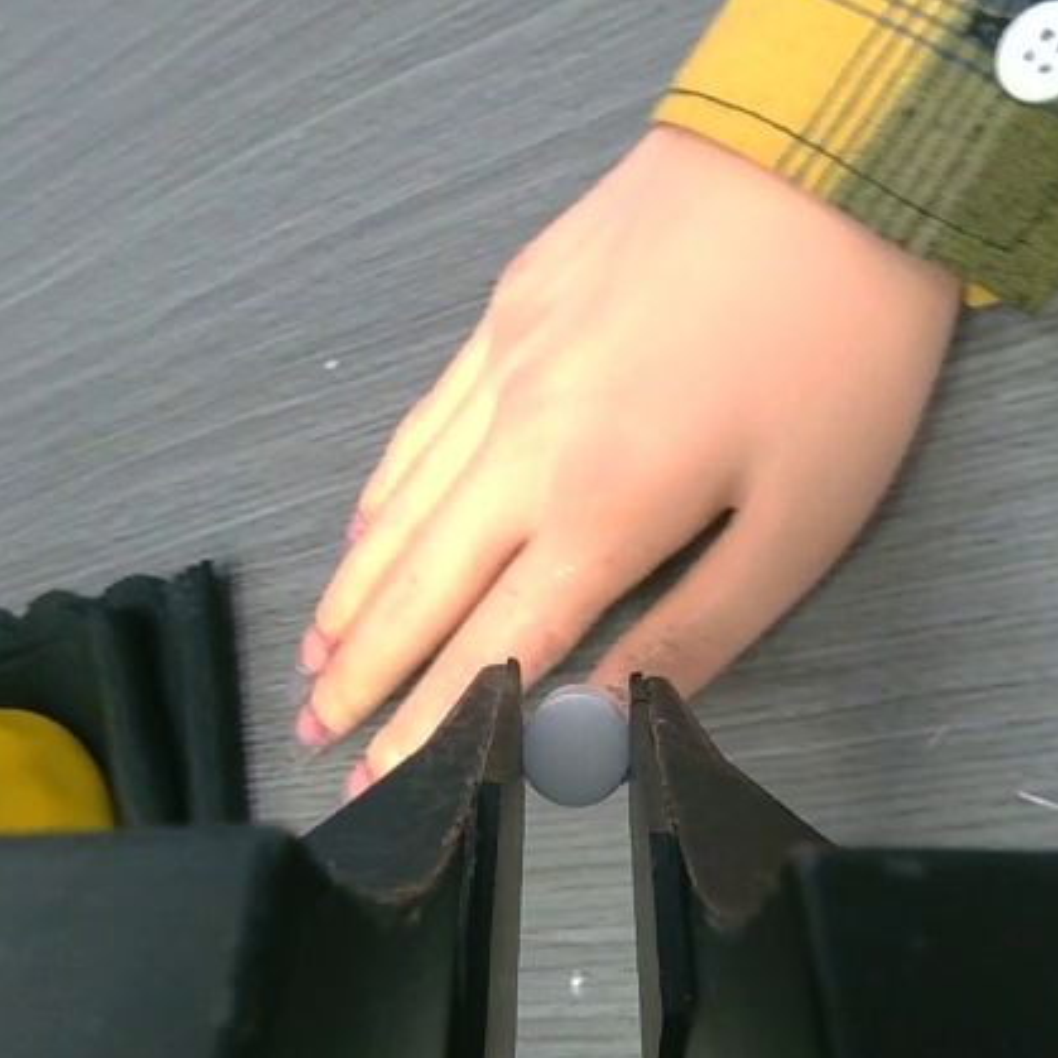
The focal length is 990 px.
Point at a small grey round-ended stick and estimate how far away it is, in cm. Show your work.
Position in the image: (579, 758)
Edge pixels: (575, 688), (575, 806)
Span in the image = 806 - 688 = 118 px
Physical span ≈ 1.5 cm
Distance = focal length × physical span / span in the image = 990 × 1.5 / 118 = 12.6 cm
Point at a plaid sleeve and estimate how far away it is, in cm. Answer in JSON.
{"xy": [854, 84], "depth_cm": 14.4}
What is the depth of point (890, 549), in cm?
17.6
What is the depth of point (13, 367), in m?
0.295
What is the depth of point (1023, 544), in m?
0.166
